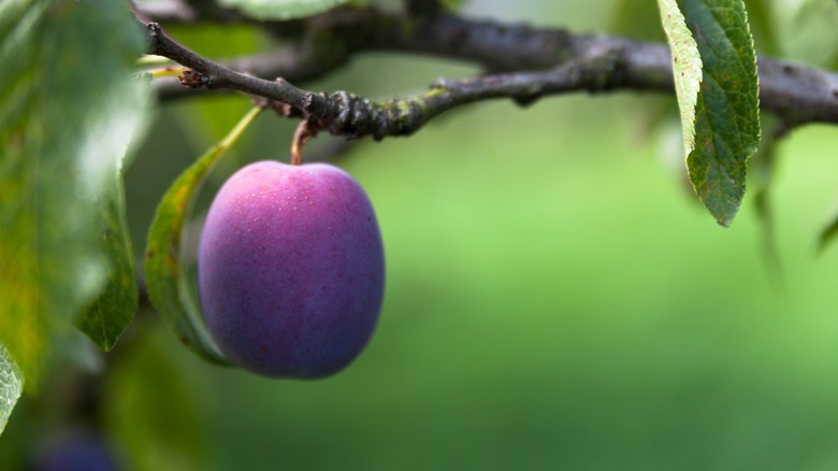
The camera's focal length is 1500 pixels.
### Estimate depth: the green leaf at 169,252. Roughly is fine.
~32 centimeters

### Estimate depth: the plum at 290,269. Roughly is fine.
~30 centimeters

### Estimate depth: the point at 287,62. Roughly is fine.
~39 centimeters

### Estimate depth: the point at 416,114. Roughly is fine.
~31 centimeters

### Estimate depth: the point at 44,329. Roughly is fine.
~22 centimeters

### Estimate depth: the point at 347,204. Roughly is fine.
~31 centimeters

